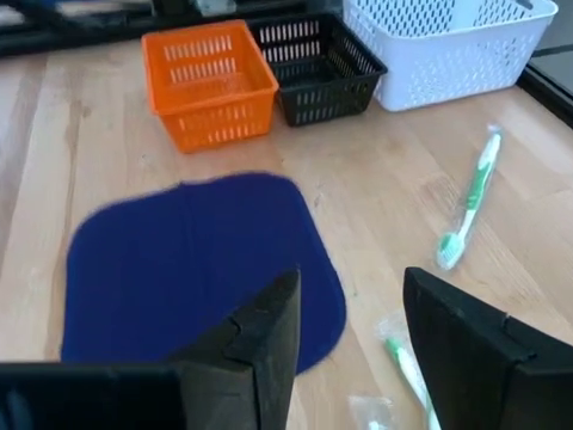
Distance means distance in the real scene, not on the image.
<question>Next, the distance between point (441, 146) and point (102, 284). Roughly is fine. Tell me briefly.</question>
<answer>Approximately 0.32 metres.</answer>
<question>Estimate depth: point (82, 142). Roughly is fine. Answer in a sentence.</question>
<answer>It's 0.40 metres away.</answer>
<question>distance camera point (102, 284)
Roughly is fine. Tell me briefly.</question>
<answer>About 0.29 metres.</answer>
